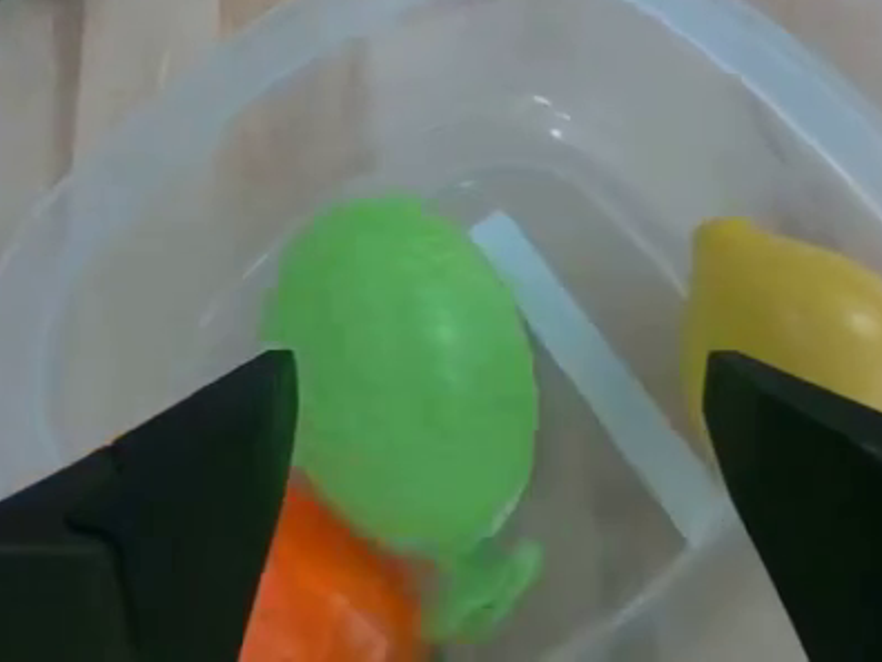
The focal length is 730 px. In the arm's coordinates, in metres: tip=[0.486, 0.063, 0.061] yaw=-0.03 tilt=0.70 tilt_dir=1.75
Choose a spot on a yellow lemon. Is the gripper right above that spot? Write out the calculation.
Yellow lemon: pixel (814, 326)
Where the gripper would land: (532, 398)
Gap right in the image ≈ 0.049 m
Gap up in the image ≈ 0.011 m
Image right, in the arm's axes = (cos(yaw), sin(yaw)) = (cos(-0.03), sin(-0.03)) = (1.000, -0.030)
Image up, in the arm's axes = (-sin(yaw), cos(yaw)) = (0.030, 1.000)
Move = gap right * image right + gap up * image up = 0.049 * (1.000, -0.030) + 0.011 * (0.030, 1.000) = (0.049, 0.010) m
New position = tip + move = (0.486, 0.063) + (0.049, 0.010) = (0.535, 0.073) m
Distance to move = sqrt(0.049^2 + 0.010^2) = 0.050 m
Lined up (within 0.02 m)? 0.050 >= 0.02, so no
